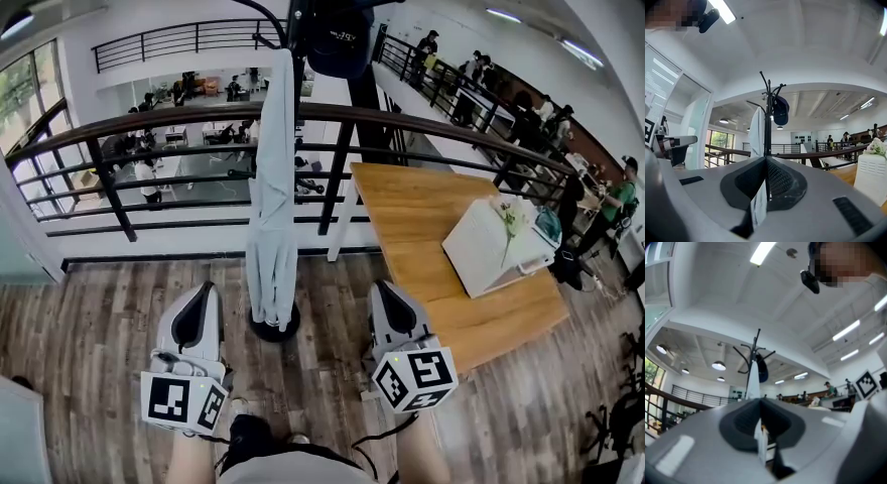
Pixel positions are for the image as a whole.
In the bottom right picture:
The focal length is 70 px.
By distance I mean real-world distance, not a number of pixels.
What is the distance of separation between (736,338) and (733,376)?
5.297m

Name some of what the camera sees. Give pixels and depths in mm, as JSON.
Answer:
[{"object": "coat rack", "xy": [754, 356], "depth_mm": 613}]

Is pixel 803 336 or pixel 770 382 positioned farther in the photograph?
pixel 770 382

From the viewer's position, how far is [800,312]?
2133 mm

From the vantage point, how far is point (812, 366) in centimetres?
262.6

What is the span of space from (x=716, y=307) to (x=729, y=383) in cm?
547.5

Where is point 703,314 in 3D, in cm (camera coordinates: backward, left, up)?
(-101.0, 131.6, 105.8)

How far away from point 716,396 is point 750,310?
587.1 cm

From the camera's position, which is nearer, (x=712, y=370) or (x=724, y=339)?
(x=724, y=339)

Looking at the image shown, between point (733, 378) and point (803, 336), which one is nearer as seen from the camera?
point (803, 336)

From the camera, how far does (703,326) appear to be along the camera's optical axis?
0.923 meters

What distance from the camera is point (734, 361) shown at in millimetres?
4812

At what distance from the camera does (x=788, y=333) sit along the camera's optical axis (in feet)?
8.686

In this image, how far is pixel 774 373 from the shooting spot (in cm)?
625.3

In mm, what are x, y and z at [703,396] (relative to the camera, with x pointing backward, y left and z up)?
(-3784, 4467, -2468)

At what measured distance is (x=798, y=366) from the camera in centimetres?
228.1

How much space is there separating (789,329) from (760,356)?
272.1cm

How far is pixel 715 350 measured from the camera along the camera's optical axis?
357.4 centimetres
